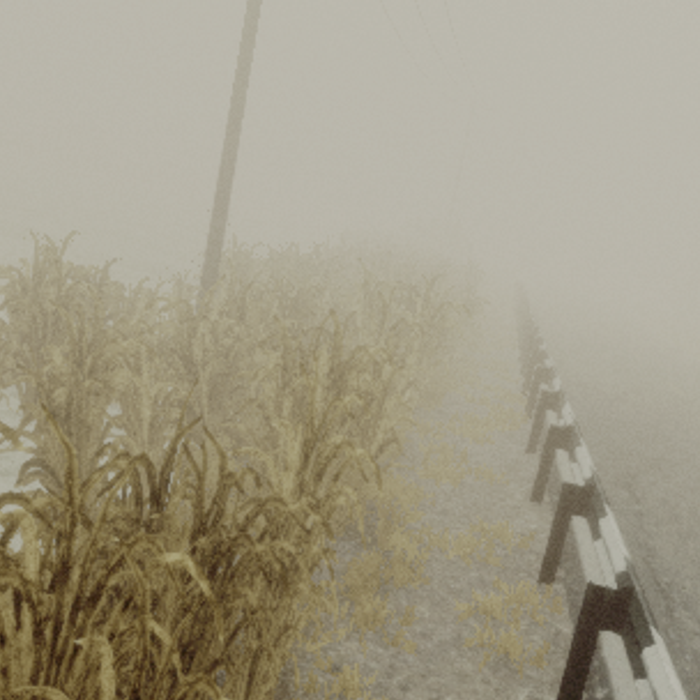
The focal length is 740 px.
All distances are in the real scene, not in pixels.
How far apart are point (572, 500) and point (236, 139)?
973 cm

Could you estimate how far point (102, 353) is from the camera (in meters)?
6.54

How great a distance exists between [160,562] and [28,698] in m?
0.60

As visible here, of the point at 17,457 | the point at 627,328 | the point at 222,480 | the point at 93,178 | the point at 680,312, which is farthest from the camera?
the point at 93,178

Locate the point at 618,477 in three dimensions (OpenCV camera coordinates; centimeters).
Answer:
(357, 166, 949)

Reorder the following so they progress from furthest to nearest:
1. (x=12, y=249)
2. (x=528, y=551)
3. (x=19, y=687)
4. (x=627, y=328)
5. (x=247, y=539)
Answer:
(x=627, y=328) > (x=12, y=249) > (x=528, y=551) > (x=247, y=539) > (x=19, y=687)

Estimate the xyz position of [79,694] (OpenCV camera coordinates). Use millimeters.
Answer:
(-843, 1095, 2675)

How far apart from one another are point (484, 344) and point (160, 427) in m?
13.1

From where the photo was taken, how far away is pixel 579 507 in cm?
632

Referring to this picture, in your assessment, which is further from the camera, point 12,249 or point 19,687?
point 12,249

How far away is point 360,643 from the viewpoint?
204 inches

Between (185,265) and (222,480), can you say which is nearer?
(222,480)

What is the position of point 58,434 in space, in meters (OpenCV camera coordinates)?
(-0.91, 0.25, 2.58)

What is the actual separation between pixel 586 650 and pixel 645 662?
0.69 metres

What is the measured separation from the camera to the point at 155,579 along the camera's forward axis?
3476mm

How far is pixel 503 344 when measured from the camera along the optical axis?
2059 cm

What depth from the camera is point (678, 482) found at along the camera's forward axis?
31.9 ft

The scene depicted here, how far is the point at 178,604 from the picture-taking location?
3.34 metres

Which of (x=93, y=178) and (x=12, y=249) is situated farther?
(x=93, y=178)

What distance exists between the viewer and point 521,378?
1598 cm

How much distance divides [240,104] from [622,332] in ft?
76.3
